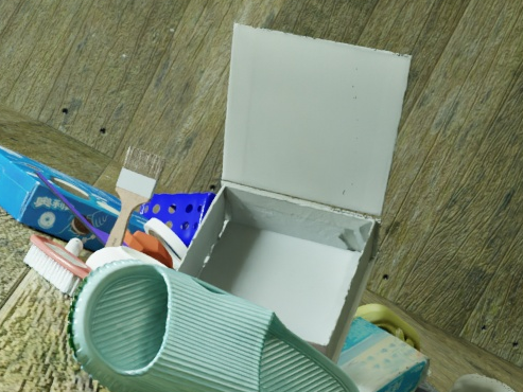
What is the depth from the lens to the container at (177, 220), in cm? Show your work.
Edges: (140, 207), (209, 207)
Real span across the view ≈ 9.6 cm
Span in pixels = 209 - 140 = 69 px
Focal length ≈ 970 px
Depth = focal length × real span / span in pixels = 970 × 9.6 / 69 = 135.0 cm
